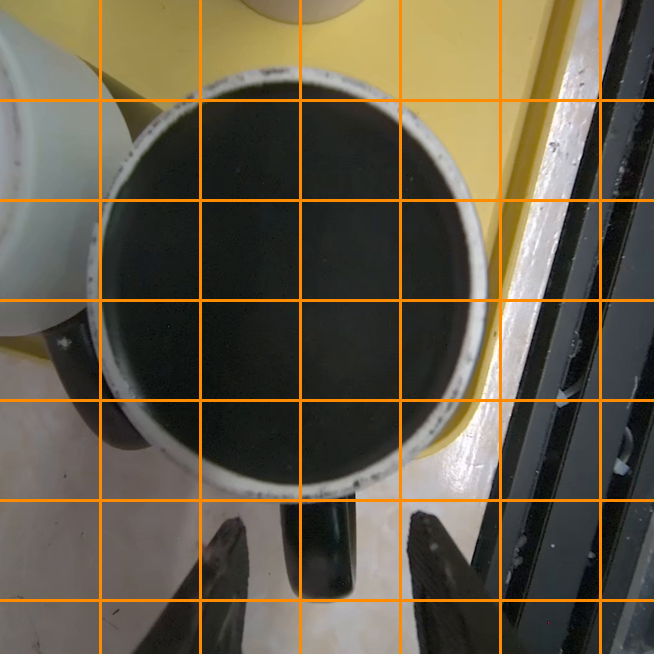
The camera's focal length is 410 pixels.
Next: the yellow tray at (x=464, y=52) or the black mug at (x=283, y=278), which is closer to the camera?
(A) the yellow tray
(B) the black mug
B
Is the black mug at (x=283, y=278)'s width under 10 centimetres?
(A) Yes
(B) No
A
